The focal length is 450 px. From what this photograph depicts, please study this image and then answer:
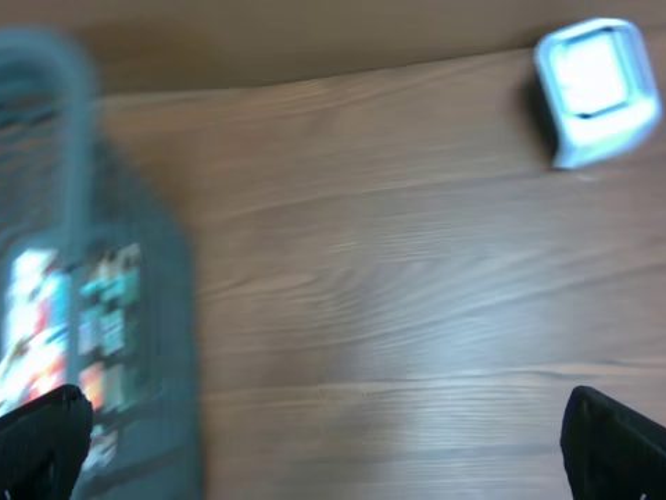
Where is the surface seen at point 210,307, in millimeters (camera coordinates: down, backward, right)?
(66, -511, -140)

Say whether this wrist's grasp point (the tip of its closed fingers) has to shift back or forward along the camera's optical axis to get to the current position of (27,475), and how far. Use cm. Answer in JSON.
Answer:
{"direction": "back", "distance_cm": 2.3}

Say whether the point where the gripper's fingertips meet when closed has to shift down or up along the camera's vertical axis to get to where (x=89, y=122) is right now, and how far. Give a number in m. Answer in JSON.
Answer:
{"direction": "up", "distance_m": 0.109}

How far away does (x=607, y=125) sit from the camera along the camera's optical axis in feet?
1.50

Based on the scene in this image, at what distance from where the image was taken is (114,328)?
0.29 meters

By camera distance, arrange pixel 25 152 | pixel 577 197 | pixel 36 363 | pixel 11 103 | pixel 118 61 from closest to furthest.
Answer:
pixel 11 103
pixel 25 152
pixel 36 363
pixel 577 197
pixel 118 61

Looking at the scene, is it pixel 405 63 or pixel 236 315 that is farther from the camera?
pixel 405 63

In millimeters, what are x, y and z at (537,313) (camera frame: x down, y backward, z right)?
(66, -473, 212)

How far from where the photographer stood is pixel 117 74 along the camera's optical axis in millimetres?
580

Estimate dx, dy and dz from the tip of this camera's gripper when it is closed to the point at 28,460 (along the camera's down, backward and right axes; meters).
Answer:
(0.000, 0.025, -0.045)

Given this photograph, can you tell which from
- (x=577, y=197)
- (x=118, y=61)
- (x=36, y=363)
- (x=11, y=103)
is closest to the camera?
(x=11, y=103)

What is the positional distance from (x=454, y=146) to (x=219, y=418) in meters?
0.40

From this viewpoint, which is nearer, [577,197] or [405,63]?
[577,197]

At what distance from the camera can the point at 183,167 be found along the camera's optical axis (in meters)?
0.57

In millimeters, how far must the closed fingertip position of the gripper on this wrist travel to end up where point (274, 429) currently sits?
407

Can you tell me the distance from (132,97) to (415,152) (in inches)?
15.28

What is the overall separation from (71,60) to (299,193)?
300 millimetres

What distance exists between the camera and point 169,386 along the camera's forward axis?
0.38 meters

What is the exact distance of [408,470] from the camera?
1.460 ft

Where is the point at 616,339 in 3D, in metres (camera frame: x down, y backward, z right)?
(0.090, -0.458, 0.285)

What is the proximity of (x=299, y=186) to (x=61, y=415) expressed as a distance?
474 millimetres

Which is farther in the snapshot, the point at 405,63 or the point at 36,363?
the point at 405,63

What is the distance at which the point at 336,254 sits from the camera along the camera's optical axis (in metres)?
0.51

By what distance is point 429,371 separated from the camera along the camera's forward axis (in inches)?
18.43

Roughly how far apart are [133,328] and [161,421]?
0.280 feet

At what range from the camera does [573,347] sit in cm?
46.0

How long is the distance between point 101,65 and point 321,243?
1.198ft
